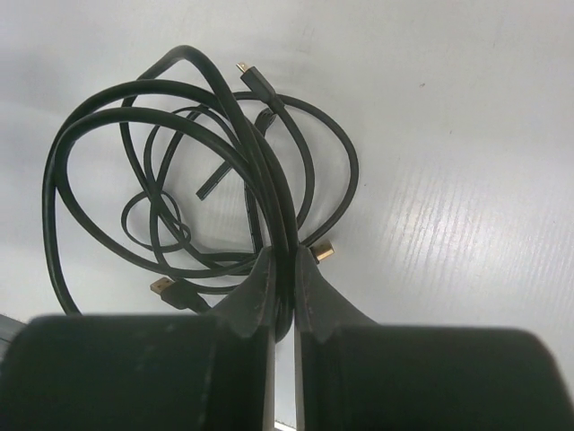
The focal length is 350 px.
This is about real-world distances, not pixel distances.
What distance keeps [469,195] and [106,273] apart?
28.2 centimetres

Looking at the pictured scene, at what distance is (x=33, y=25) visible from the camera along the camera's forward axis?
29.2 centimetres

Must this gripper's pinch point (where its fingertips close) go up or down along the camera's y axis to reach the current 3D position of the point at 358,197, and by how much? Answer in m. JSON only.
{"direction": "up", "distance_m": 0.033}

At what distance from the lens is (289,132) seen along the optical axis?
245mm

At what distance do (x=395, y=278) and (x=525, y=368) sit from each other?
0.713ft

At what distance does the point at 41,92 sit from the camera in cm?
29.3

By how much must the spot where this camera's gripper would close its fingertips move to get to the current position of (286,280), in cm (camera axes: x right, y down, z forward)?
(0.1, 0.5, -2.2)

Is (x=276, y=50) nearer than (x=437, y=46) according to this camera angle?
No

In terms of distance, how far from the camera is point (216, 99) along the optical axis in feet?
0.486

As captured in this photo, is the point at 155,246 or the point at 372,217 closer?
the point at 372,217

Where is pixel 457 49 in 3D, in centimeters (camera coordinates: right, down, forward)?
(11.1, -11.1, 22.6)

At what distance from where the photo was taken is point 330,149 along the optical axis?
246 mm

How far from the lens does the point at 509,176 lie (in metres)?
0.223

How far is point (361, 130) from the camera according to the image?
0.241 metres

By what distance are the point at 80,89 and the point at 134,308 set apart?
0.607ft

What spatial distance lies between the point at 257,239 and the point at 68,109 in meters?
0.195

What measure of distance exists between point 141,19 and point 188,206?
15.2 centimetres

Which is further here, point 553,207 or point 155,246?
point 155,246

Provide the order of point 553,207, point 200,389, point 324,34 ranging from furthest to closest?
point 324,34 → point 553,207 → point 200,389

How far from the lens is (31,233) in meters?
0.301

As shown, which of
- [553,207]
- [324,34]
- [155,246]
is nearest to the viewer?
[553,207]

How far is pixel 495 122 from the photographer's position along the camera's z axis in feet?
0.733

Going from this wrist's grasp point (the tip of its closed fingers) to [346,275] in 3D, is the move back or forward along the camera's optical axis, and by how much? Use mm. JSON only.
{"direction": "forward", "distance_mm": 97}

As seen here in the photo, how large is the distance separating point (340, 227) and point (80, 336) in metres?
0.221

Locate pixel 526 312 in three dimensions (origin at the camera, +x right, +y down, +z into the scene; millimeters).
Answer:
(154, 60, 224)

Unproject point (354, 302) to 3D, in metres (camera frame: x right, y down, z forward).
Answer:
(0.047, 0.058, 0.246)

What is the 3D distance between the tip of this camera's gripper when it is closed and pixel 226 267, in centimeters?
12.1
